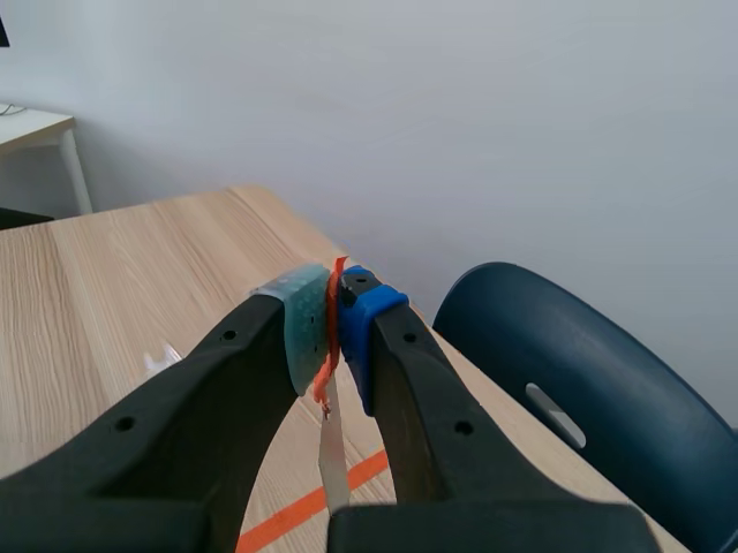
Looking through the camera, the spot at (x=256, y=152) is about 1190 mm away.
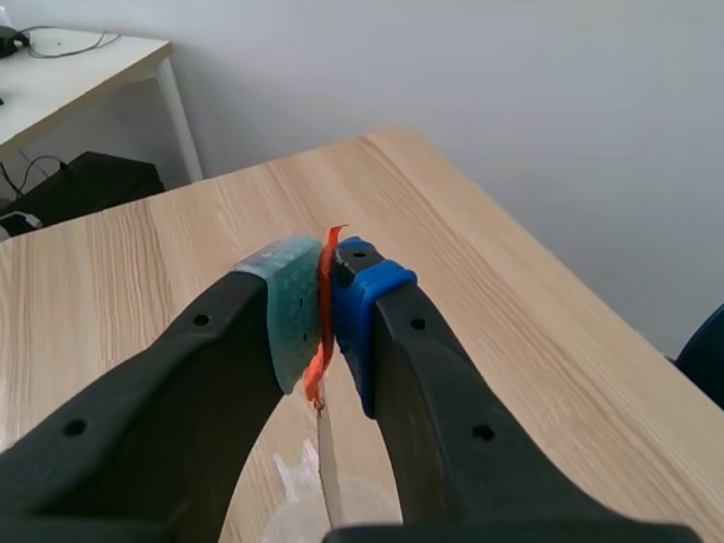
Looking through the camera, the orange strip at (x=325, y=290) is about 123 mm away.
